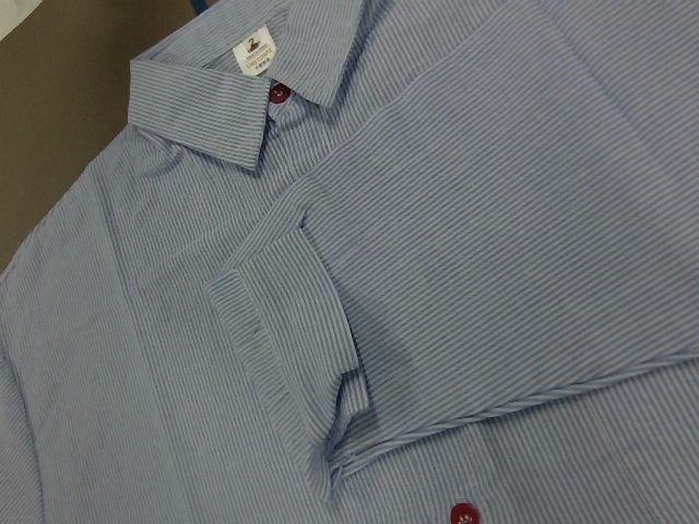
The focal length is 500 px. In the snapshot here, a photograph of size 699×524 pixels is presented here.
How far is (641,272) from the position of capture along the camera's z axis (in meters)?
0.209

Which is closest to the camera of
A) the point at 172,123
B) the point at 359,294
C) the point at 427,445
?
the point at 427,445

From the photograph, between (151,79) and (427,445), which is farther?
(151,79)

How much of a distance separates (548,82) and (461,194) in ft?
0.211

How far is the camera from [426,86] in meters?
0.254

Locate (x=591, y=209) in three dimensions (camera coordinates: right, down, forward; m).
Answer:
(0.105, -0.022, 0.220)

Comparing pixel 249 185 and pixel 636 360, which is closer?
pixel 636 360

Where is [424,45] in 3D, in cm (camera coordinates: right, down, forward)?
(3.8, -11.2, 26.2)

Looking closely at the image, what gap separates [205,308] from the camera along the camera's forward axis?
0.295 metres

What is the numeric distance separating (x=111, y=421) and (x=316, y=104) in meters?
0.228

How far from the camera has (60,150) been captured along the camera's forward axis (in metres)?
0.357

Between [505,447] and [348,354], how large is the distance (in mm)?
81

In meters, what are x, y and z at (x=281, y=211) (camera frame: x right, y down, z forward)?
(-0.038, -0.027, 0.278)

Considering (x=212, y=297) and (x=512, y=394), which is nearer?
(x=512, y=394)

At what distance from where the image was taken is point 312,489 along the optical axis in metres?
0.247

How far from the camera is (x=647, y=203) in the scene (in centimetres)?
21.1

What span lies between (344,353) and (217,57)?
0.200 m

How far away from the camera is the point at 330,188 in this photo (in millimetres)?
271

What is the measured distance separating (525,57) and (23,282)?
1.155 ft

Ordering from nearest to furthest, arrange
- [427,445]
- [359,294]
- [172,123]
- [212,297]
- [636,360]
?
1. [636,360]
2. [427,445]
3. [359,294]
4. [212,297]
5. [172,123]

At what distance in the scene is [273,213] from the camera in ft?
0.918

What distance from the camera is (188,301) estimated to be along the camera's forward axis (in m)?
0.299

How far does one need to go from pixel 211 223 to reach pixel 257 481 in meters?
0.148
